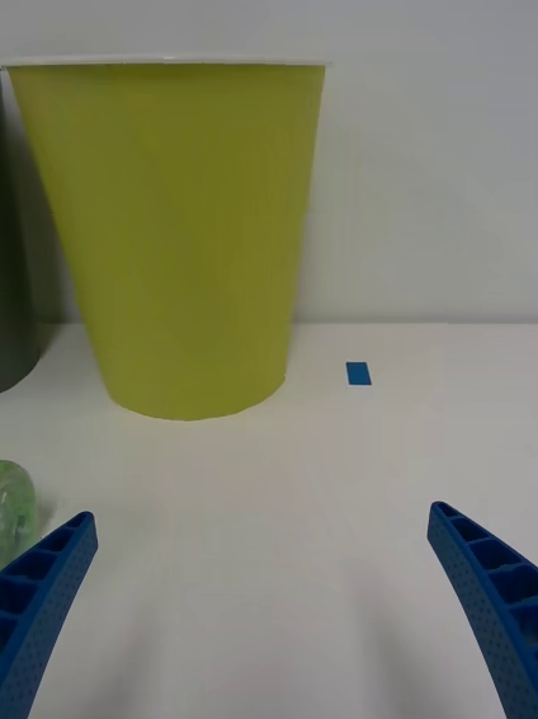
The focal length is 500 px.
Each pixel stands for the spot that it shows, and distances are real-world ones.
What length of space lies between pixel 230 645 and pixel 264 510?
3.33 inches

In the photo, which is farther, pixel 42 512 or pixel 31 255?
pixel 31 255

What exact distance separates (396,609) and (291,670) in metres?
0.060

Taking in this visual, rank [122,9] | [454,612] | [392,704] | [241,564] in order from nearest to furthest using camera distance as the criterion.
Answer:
[392,704] < [454,612] < [241,564] < [122,9]

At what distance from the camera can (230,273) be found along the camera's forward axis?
315mm

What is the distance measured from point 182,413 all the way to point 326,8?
32.6cm

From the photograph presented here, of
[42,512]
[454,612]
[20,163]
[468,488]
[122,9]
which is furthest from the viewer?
[20,163]

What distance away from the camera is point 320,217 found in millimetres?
467

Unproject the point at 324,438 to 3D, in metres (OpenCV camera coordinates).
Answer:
(0.039, 0.056, 0.352)

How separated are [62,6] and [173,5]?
83 millimetres

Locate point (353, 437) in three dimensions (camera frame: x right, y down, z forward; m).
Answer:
(0.060, 0.056, 0.352)

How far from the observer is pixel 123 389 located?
0.370 meters

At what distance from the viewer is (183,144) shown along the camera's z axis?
0.862ft

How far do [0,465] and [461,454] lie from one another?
280 millimetres

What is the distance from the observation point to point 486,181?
45.4cm

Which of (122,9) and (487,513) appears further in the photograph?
(122,9)

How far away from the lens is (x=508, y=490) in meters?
0.307

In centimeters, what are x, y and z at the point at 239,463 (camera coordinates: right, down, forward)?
(-2.0, 6.9, 32.7)

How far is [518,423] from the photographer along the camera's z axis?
370 mm

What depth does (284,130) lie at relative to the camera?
11.22 inches

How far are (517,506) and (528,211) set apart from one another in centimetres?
30.0

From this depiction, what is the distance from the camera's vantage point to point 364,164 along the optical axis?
44.3 cm

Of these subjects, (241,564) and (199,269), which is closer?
(241,564)
